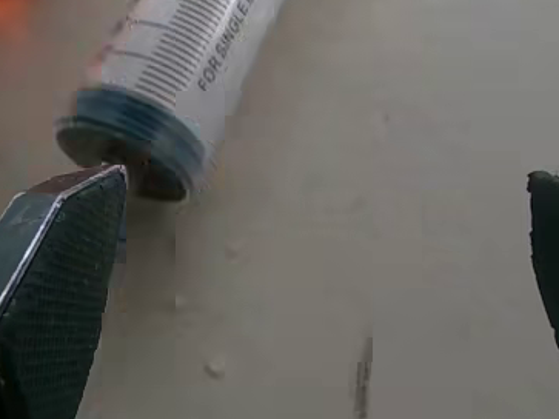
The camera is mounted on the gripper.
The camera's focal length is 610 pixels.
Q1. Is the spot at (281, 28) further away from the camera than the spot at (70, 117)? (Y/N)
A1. Y.

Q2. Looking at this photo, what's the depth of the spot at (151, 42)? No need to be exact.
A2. 15 cm.

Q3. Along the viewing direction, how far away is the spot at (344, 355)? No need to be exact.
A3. 14 cm.

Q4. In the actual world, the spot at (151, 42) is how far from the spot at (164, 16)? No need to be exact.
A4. 1 cm.

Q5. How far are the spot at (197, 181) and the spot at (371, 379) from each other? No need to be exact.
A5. 6 cm.

